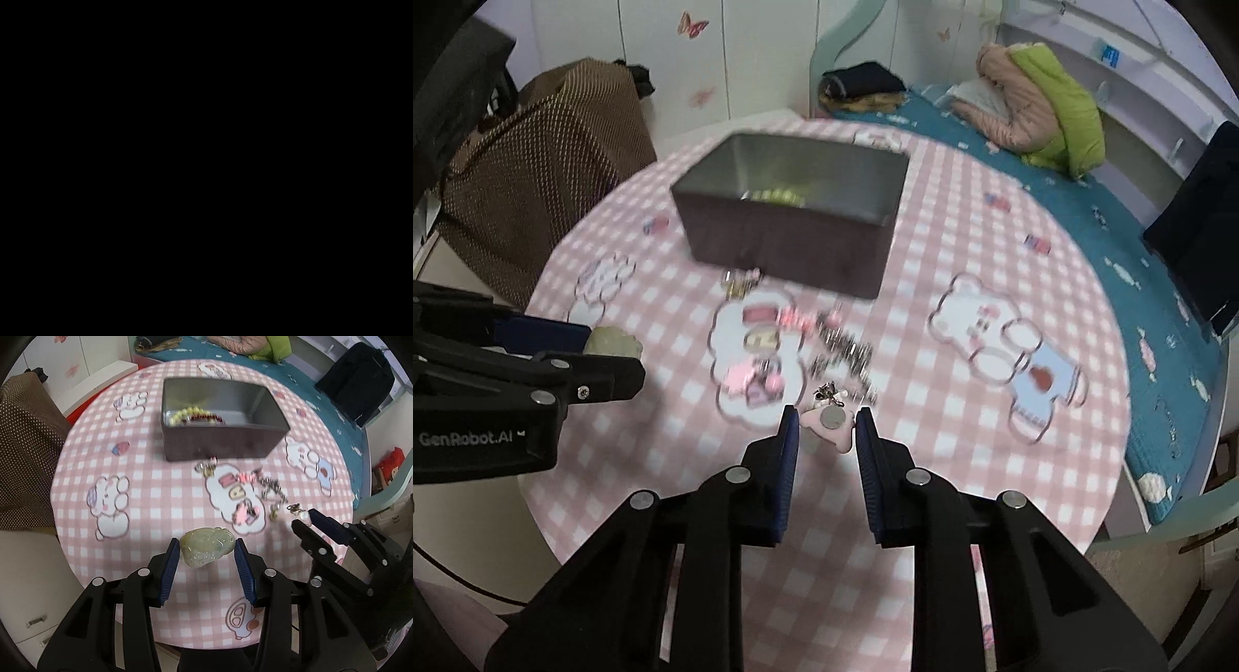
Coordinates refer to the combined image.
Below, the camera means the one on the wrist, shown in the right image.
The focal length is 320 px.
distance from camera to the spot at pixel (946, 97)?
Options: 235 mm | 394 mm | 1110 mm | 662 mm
1110 mm

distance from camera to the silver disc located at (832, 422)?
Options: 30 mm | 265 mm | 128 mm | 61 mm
128 mm

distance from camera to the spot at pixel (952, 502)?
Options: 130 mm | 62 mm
62 mm

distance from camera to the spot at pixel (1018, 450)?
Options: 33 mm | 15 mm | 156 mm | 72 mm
156 mm

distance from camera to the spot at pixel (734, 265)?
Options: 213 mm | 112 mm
213 mm

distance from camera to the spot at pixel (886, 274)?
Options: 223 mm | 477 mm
223 mm

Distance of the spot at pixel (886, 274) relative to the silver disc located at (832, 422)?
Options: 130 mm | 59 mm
130 mm

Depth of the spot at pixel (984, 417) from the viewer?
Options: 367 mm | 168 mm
168 mm

